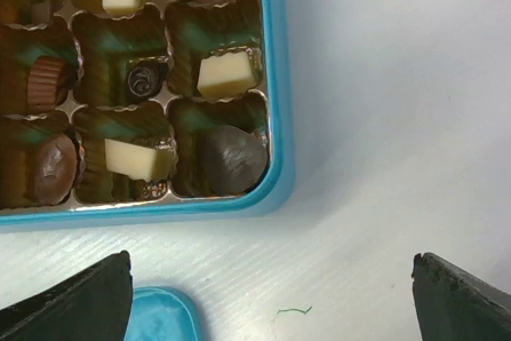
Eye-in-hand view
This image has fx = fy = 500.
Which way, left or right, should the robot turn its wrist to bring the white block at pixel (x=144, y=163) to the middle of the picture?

left

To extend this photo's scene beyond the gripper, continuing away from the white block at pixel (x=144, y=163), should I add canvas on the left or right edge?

right

